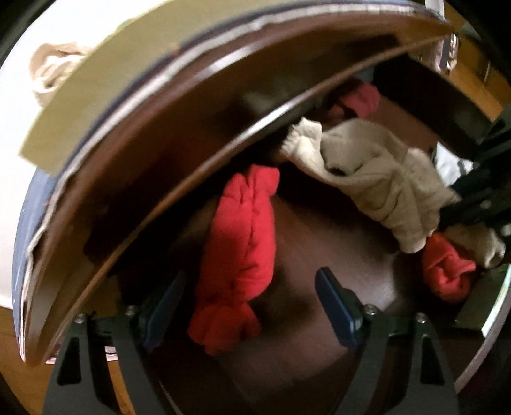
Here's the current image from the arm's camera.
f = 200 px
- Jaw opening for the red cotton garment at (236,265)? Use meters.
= 0.060
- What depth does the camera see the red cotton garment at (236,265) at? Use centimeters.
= 15.0
